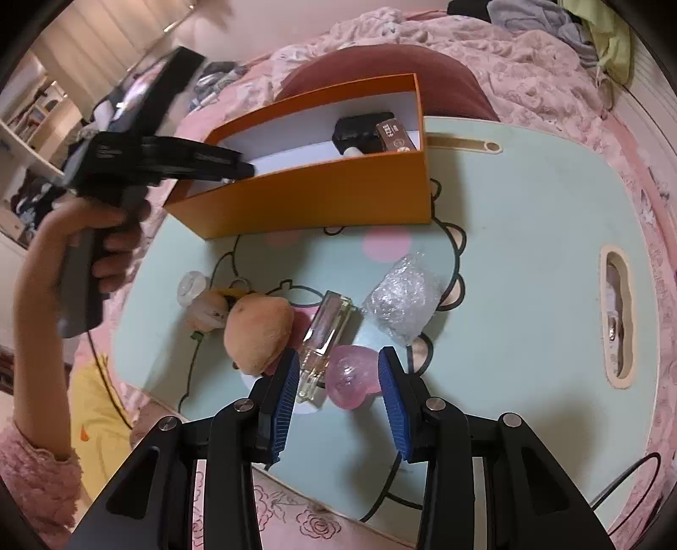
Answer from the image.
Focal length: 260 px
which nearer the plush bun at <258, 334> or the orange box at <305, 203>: the plush bun
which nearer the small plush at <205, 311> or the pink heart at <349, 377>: the pink heart
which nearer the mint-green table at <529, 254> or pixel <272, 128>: the mint-green table at <529, 254>
